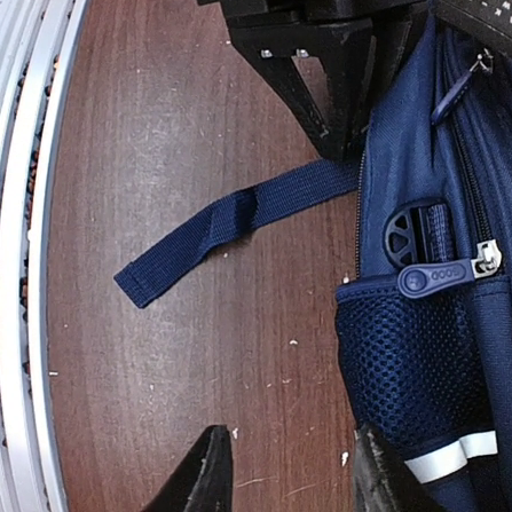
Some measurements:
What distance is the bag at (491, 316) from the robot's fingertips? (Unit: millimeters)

89 mm

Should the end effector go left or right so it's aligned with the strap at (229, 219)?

left

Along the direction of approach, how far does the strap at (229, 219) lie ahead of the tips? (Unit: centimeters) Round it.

13 cm

